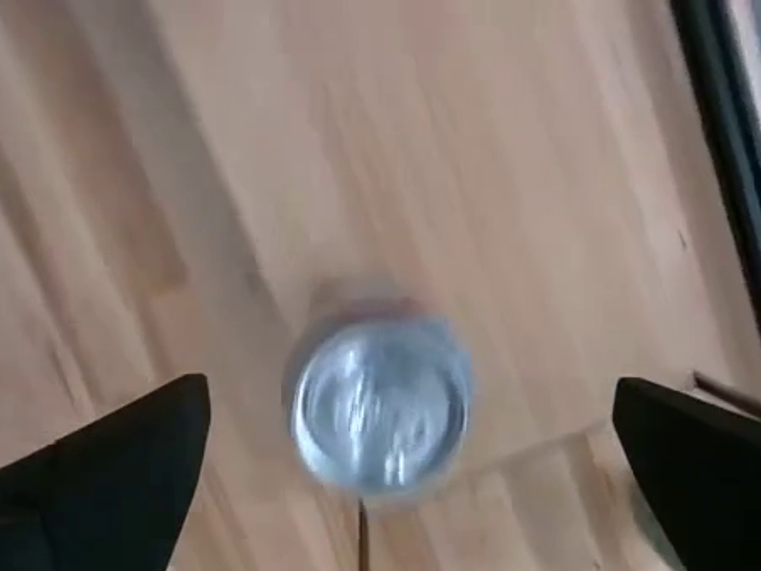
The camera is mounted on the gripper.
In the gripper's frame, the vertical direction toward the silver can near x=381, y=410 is down.
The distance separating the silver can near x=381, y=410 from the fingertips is 0.063 m.
